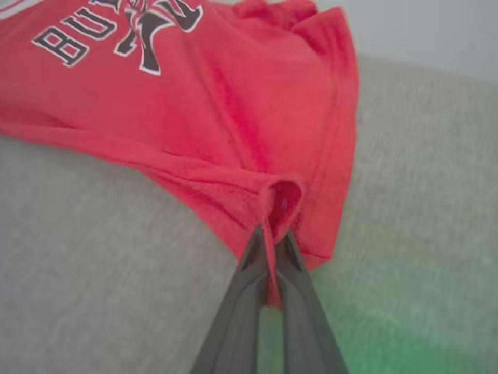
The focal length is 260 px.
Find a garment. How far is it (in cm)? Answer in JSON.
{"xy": [196, 90], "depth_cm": 16.2}
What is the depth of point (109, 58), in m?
0.184
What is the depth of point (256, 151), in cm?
14.1
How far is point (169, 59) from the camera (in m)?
0.176
